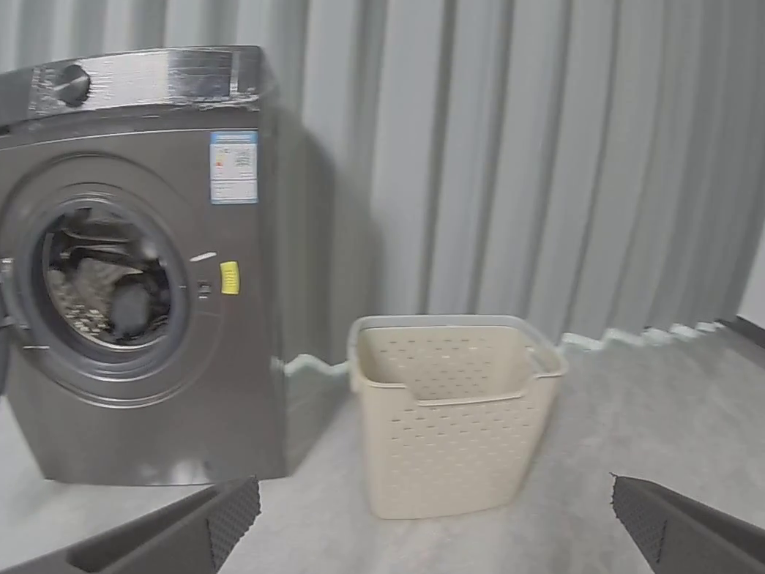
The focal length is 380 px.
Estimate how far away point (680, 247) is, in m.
1.44
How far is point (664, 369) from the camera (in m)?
1.38
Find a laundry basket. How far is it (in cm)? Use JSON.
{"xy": [453, 386], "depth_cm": 88.6}
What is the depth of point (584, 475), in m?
0.85
